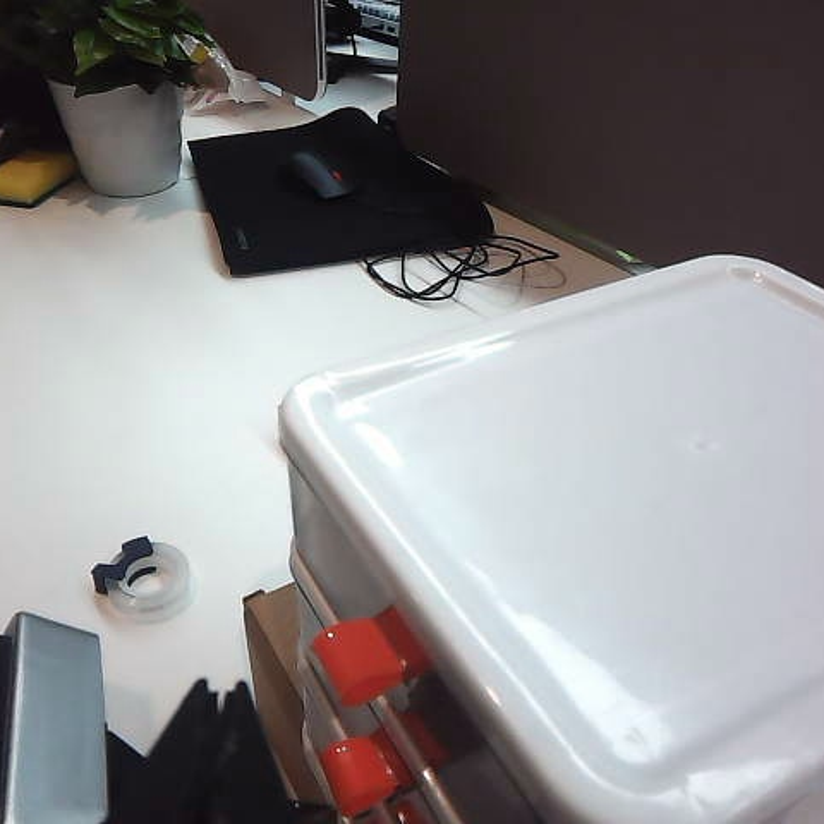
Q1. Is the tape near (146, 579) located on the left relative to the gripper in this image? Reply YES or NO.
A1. YES

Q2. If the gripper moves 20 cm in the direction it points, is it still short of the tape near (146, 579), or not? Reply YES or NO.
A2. YES

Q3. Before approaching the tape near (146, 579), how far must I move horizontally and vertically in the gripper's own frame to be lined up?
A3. 8.9 cm to the left, 25.7 cm down

